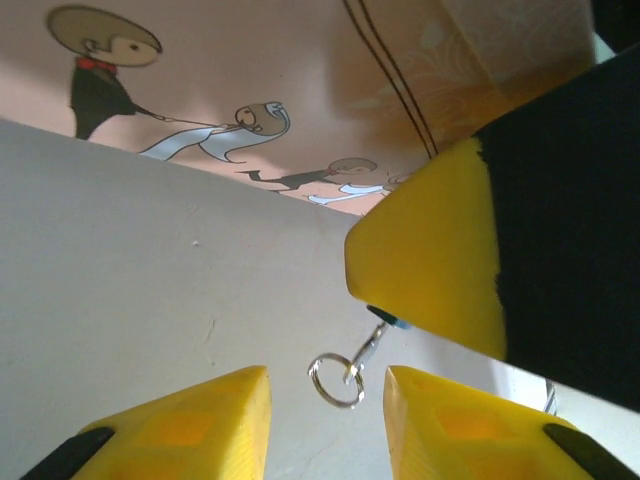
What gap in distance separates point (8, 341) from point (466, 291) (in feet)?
0.299

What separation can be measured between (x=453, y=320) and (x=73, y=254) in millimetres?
85

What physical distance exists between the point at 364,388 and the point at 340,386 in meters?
0.021

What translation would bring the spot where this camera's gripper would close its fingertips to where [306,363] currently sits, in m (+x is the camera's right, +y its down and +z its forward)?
(-0.007, 0.014, 0.062)

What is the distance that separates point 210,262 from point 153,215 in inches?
0.91

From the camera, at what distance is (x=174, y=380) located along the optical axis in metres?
0.110

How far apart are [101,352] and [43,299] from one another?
1.9 cm

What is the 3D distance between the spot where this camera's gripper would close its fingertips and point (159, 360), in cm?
4.7

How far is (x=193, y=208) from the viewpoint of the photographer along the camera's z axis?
0.120 m

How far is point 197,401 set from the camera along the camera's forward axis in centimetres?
7.3

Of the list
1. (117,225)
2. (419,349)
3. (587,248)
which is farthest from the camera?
(419,349)

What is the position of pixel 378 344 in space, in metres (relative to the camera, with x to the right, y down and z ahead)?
(0.030, 0.054, 0.201)

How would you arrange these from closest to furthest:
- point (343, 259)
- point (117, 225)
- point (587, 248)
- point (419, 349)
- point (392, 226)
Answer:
point (587, 248) < point (392, 226) < point (117, 225) < point (343, 259) < point (419, 349)

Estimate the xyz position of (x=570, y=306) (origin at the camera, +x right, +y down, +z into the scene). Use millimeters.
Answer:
(33, 9, 51)

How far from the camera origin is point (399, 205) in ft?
0.241

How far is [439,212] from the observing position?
67 mm

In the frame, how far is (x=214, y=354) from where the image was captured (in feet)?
0.397

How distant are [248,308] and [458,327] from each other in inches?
3.34

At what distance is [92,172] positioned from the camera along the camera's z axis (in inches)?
3.83

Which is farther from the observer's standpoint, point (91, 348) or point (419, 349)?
point (419, 349)

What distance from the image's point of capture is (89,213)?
96mm

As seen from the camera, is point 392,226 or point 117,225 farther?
point 117,225

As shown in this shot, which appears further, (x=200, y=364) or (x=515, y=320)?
(x=200, y=364)

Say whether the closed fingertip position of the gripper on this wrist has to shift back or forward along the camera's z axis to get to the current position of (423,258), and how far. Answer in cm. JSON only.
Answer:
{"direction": "back", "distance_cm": 2.4}

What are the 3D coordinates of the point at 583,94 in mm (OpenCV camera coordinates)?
(34, -19, 51)

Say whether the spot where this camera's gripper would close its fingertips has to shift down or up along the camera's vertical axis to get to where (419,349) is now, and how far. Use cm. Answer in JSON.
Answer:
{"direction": "down", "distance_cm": 3.2}

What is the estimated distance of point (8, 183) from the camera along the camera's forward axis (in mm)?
83
